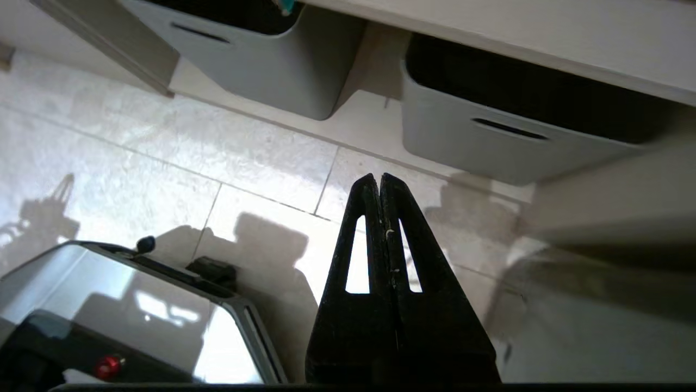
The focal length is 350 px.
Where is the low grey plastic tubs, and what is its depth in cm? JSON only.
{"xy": [511, 130], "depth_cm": 38.3}
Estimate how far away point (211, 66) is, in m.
0.55
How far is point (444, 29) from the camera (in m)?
0.25
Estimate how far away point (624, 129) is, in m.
0.36
